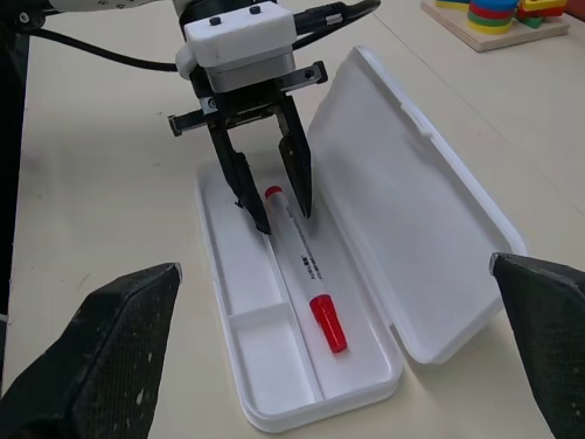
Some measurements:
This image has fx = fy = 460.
**Let me know the depth of the point at (437, 267). Report lengths in cm.**
23.1

**What's the z-distance of the point at (387, 274) from the camera, in cm?**
27.2

**So how far away from us is the point at (161, 193) in this picture, in cm?**
34.4

**I'm wondering how far the point at (341, 187) is from the point at (391, 152). Report lengths in cm.**
5.9

**Please compare the point at (255, 98) and the point at (341, 187) and say which is nearer to the camera.**
point at (255, 98)

**How much is the distance from the point at (437, 267) to the point at (255, 98), in cm?**
14.1

**So how far away from us is the point at (391, 152) in this picture, in cm?**
26.5

**What's the camera's distance to the point at (563, 221), in cm?**
33.3

